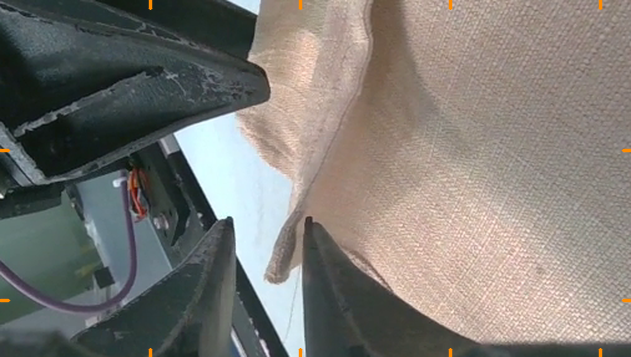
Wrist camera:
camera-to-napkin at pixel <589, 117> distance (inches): 4.6
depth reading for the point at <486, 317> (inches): 6.5
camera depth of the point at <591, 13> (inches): 4.3
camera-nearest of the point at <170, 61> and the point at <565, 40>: point at <565, 40>
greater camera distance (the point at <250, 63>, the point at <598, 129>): point at <250, 63>
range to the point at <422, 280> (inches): 7.2
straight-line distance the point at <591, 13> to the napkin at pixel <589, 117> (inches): 0.9
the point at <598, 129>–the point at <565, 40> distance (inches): 0.8
